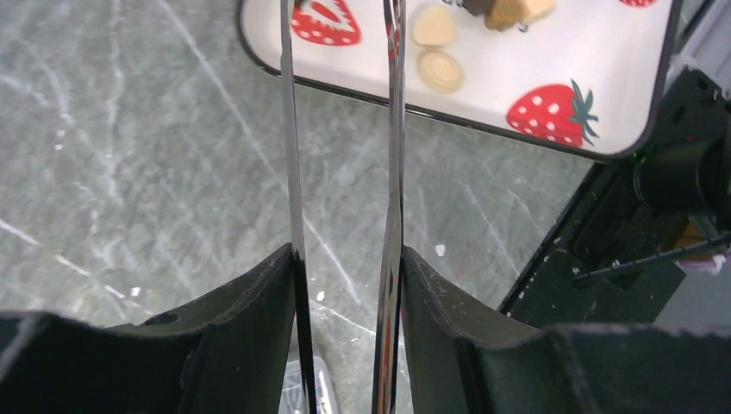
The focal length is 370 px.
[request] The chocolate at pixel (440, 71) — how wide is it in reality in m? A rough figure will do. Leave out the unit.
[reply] 0.03
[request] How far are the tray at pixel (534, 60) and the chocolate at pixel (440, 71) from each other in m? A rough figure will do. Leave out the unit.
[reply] 0.09
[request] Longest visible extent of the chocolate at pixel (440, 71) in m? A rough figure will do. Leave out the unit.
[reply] 0.04
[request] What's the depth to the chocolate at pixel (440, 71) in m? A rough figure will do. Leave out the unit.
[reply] 0.30
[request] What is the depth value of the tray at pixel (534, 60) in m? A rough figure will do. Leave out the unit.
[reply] 0.32
